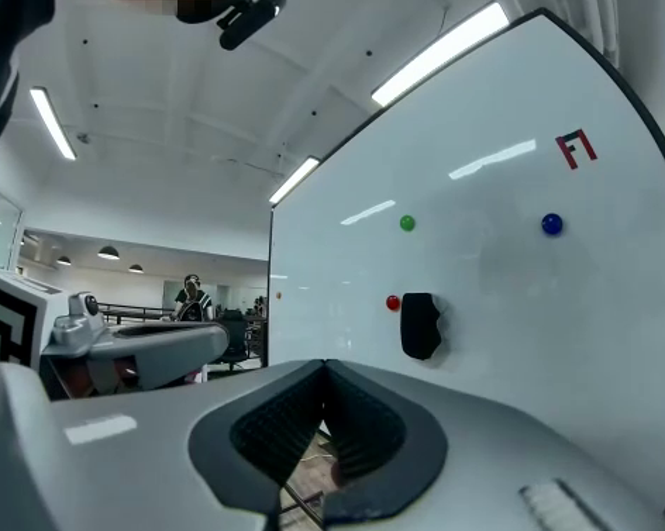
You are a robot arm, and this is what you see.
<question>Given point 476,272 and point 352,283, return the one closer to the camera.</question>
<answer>Point 476,272, it seems.</answer>
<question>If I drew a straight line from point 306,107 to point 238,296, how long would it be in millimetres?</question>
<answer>Just about 4363 millimetres.</answer>
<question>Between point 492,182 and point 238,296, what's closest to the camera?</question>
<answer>That's point 492,182.</answer>
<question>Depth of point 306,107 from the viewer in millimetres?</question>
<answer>It's about 2331 millimetres away.</answer>
